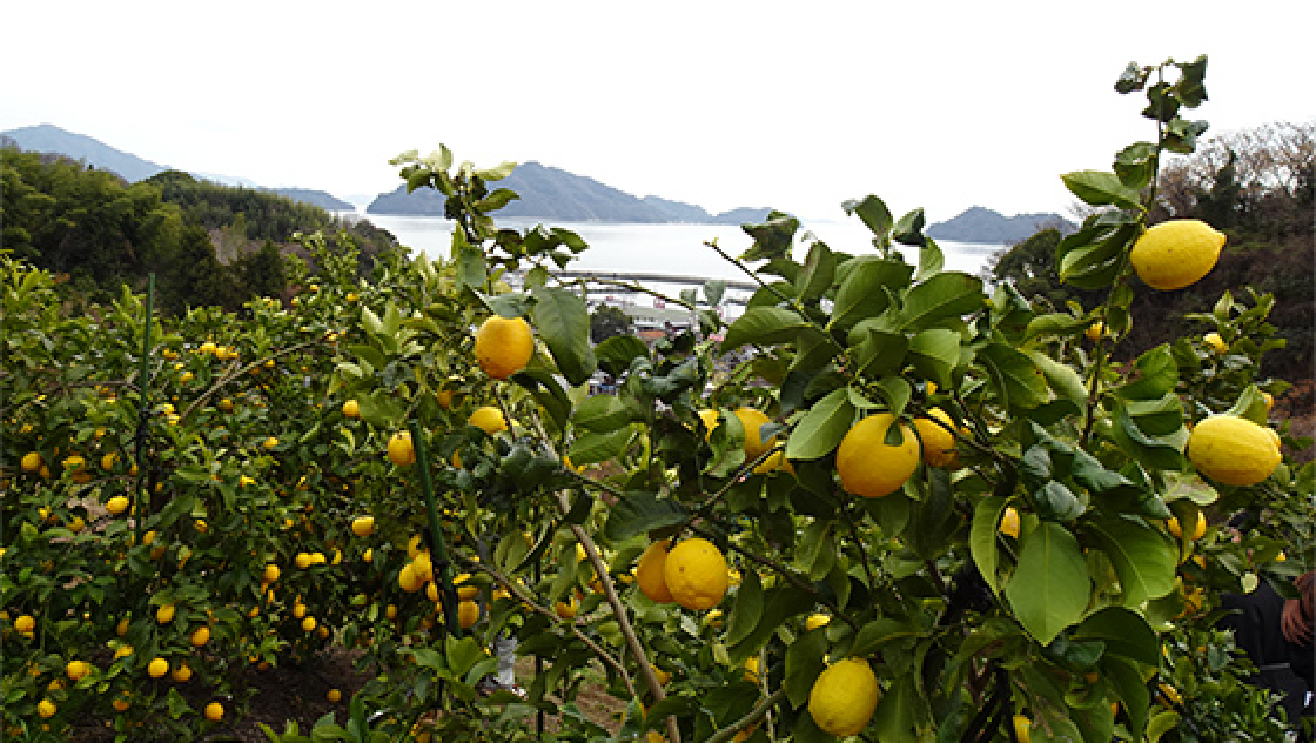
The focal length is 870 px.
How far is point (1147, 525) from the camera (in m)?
0.674
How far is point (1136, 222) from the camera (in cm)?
78.8
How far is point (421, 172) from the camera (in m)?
1.156
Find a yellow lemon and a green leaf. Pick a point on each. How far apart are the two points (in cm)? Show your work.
Yellow lemon: at (1176, 252), depth ≈ 79.2 cm
Green leaf: at (1049, 581), depth ≈ 66.6 cm
Offset across the image ≈ 31.9 cm
Depth offset = 79.2 − 66.6 = 12.6 cm
Distance = √(offset across the image² + depth offset²) = √(31.9² + 12.6²) = 34.3 cm
